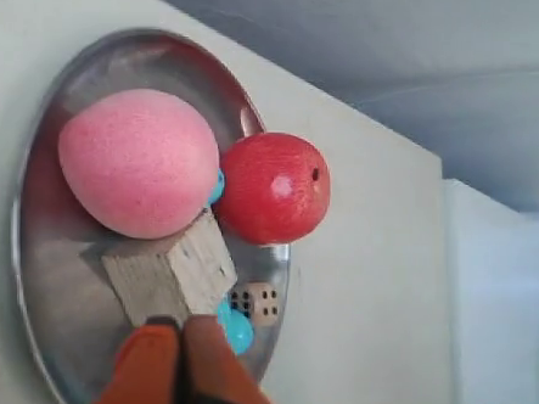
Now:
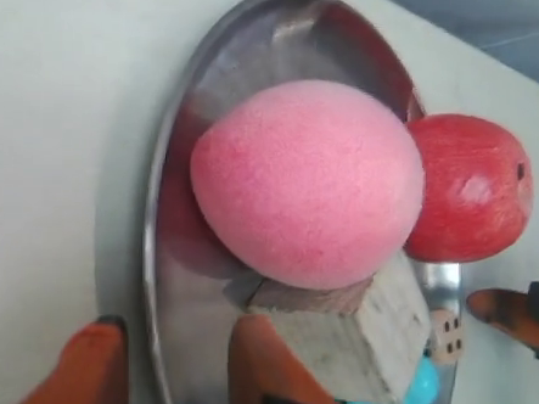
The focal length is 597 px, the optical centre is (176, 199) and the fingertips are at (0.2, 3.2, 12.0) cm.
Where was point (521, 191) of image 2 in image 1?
[317, 189]
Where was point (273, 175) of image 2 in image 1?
[108, 147]
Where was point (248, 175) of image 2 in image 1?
[93, 147]
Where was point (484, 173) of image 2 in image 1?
[287, 173]
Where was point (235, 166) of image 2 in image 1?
[85, 141]
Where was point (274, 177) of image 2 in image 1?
[108, 148]
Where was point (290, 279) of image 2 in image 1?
[123, 229]
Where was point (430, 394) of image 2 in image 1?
[246, 343]
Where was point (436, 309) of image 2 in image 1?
[258, 281]
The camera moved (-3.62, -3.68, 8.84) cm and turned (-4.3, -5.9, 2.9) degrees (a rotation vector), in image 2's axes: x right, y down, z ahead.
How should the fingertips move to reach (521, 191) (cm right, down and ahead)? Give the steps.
In image 1: (317, 189)
Lens distortion: small
Corrected for the turn = (317, 189) rotated by (4.3, 5.9, -2.9) degrees = (383, 134)
Disparity in x = 383 - 521 = -138 px
Pixels from centre = 383 - 176 = 207 px
Depth = (focal length * move right - pixels from centre * move ahead) / disparity = (597 * (-3.62) - 207 * 8.84) / (-138) = (-2161.14 - 1829.88) / (-138) = -3991.02 / (-138) = 28.9 cm
Right of the camera ≈ 16.5 cm
Down from the camera ≈ -0.4 cm
Offset = (right, down, depth) - fingertips = (16.5, -0.4, 28.9) - (0.2, 3.2, 12.0) = (16.3, -3.6, 16.9) cm
Is that point where the fingertips would close? no
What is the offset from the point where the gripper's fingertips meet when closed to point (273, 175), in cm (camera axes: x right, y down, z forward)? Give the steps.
In image 1: (108, 147)
Lens distortion: small
Corrected for the turn = (108, 147) rotated by (4.3, 5.9, -2.9) degrees = (166, 104)
Disparity in x = 166 - 273 = -107 px
Pixels from centre = 166 - 176 = -10 px
Depth = (focal length * move right - pixels from centre * move ahead) / disparity = (597 * (-3.62) - (-10) * 8.84) / (-107) = (-2161.14 - (-88.4)) / (-107) = -2072.74 / (-107) = 19.4 cm
Right of the camera = (x - centre x) * depth / focal length = (273 - 176) * 19.4 / 597 = 3.2 cm
Down from the camera = (y - centre y) * depth / focal length = (175 - 199) * 19.4 / 597 = -0.8 cm
Offset = (right, down, depth) - fingertips = (3.2, -0.8, 19.4) - (0.2, 3.2, 12.0) = (3.0, -4.0, 7.4) cm
Is that point where the fingertips would close? no
